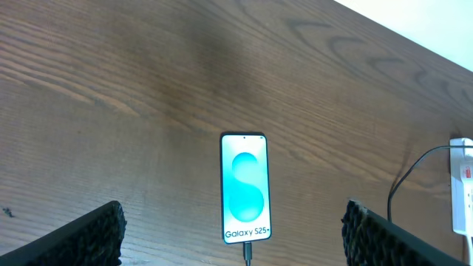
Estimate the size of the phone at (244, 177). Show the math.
Physical size ≈ 15.9 cm
Edge pixels: (242, 132), (247, 240)
Apparent size = √((247 − 242)² + (240 − 132)²) = 108 px
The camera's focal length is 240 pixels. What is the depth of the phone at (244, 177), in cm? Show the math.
Distance from the camera = focal length × physical size ÷ apparent size = 240 × 15.9 ÷ 108 = 35.3 cm
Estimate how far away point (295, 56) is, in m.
0.440
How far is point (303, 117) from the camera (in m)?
0.423
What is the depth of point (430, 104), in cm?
54.6
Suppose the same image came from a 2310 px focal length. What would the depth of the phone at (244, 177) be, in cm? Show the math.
Distance from the camera = focal length × physical size ÷ apparent size = 2310 × 15.9 ÷ 108 = 340.1 cm
